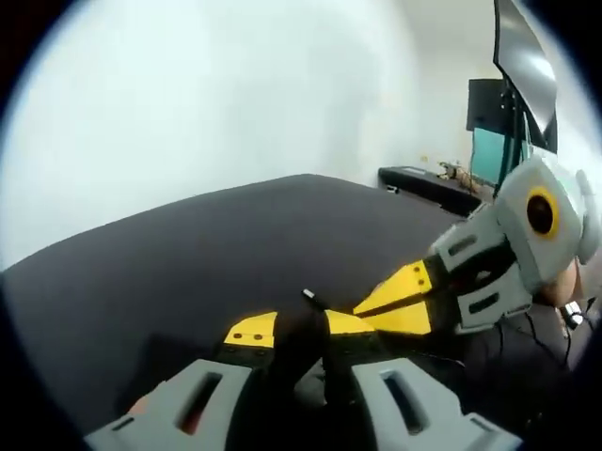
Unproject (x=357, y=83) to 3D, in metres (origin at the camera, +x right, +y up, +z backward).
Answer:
(0.234, 0.634, -0.694)

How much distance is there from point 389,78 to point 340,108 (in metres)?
0.673

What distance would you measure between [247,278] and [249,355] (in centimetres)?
10.9

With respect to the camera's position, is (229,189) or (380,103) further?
(380,103)

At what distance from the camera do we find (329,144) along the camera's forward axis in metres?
0.689

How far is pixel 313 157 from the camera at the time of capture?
25.43 inches

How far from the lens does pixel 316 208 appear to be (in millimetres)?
356

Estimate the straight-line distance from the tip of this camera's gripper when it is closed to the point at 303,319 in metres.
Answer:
0.020

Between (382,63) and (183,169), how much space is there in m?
1.169

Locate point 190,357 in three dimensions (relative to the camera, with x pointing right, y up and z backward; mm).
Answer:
(-72, -82, -89)

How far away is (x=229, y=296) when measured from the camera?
0.146 m

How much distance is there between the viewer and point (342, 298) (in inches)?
6.19

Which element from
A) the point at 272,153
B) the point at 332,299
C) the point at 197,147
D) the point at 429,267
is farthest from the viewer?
the point at 272,153

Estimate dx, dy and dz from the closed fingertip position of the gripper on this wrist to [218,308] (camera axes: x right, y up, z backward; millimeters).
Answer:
(-63, -13, -8)

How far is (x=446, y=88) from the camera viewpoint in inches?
52.41

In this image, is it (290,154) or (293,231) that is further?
(290,154)

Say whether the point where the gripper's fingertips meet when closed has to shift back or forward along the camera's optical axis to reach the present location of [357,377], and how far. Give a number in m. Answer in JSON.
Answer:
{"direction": "back", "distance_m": 0.076}

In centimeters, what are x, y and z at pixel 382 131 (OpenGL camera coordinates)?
(46.4, 57.1, -103.6)

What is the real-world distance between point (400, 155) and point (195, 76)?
1579 millimetres

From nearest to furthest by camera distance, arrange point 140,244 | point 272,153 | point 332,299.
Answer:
1. point 332,299
2. point 140,244
3. point 272,153

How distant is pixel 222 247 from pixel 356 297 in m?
0.151

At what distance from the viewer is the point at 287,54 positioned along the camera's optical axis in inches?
15.59

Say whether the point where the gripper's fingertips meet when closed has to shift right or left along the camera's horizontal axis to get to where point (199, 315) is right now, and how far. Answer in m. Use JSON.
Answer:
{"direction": "left", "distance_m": 0.076}

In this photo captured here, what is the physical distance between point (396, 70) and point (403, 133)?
1.780 feet

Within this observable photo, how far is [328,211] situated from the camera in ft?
1.119

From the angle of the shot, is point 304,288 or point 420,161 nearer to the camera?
point 304,288

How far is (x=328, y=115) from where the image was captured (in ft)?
2.061
